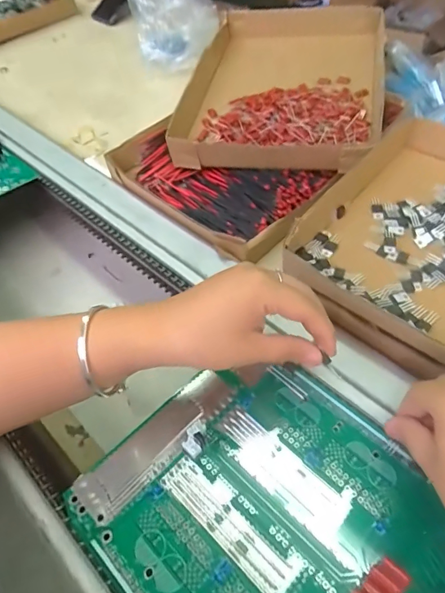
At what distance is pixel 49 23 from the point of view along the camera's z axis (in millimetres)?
874

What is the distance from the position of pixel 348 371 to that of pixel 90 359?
186 millimetres

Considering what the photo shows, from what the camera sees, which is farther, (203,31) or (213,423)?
(203,31)

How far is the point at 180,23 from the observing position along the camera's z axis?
632 mm

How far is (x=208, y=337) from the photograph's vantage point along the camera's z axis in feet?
0.83

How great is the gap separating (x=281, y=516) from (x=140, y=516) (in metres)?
0.09

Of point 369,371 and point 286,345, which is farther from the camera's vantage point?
point 369,371

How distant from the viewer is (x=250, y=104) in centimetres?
51.2

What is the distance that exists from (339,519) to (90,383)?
17.9cm

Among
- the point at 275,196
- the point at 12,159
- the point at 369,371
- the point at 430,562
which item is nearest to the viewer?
the point at 430,562

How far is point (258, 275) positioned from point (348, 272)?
121 millimetres

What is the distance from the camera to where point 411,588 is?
9.37 inches

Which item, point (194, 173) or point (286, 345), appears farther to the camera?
point (194, 173)

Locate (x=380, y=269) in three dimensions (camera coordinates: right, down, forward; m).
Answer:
(0.131, -0.022, 0.342)

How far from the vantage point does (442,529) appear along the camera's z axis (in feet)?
0.83

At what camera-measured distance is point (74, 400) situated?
0.28 metres

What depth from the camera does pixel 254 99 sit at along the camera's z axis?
0.52 m

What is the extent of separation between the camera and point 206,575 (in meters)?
0.25

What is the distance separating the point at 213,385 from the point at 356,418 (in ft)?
0.36

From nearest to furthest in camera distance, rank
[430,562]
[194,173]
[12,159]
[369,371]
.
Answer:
1. [430,562]
2. [369,371]
3. [194,173]
4. [12,159]

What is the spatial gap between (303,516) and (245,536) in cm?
3.9

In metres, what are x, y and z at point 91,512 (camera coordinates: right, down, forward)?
(-0.084, 0.139, 0.275)

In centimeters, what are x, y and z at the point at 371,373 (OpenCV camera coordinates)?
(11.2, 5.8, 31.3)
